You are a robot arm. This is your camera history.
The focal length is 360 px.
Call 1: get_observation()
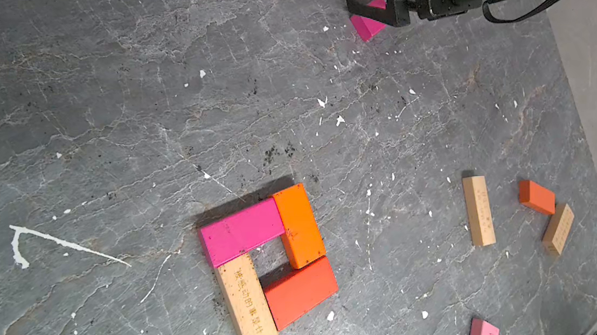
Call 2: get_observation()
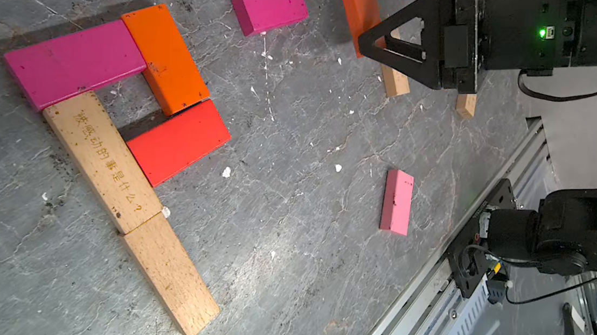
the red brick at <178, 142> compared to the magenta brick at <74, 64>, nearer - the magenta brick
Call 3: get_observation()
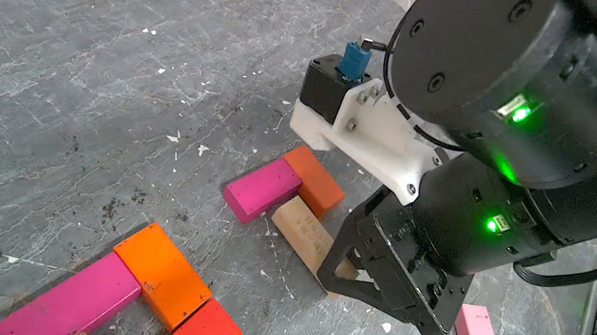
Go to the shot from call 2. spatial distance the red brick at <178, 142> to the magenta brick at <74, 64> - 6.4 cm
